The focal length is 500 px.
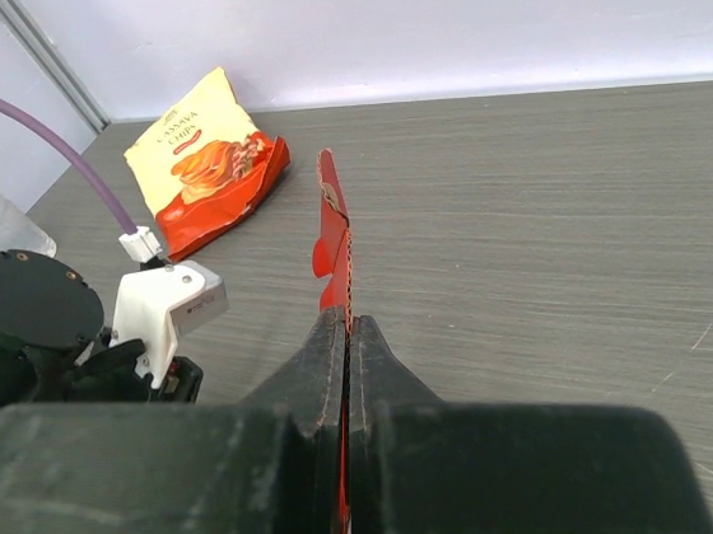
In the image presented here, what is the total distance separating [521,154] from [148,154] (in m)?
0.487

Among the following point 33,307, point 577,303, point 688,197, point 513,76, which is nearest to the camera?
point 33,307

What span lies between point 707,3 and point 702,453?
43.6 cm

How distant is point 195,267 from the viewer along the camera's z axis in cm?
30.9

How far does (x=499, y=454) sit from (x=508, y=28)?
0.622 meters

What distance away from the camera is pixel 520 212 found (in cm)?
46.8

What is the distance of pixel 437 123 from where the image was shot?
1.944 feet

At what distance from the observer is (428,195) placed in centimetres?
51.9

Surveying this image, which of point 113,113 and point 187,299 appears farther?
point 113,113

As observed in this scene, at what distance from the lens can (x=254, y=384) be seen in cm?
43.4

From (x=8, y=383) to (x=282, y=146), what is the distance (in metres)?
0.413

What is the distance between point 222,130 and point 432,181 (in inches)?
11.62

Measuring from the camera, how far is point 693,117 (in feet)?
1.573

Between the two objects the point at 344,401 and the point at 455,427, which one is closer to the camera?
the point at 455,427

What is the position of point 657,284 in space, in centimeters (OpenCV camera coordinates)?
(23.3, 1.3, 38.3)

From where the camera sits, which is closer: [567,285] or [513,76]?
[567,285]

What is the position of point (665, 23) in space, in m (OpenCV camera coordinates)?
(0.319, -0.252, 0.507)

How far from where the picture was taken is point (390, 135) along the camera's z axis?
1.986 feet

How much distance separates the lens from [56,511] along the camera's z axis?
3.0 centimetres

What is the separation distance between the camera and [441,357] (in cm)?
39.8

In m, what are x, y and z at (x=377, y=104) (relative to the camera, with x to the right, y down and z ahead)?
(0.028, -0.215, 0.657)

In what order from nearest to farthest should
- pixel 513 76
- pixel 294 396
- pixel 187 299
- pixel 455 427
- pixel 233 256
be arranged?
pixel 455 427, pixel 294 396, pixel 187 299, pixel 233 256, pixel 513 76

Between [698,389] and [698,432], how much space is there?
1.18 inches
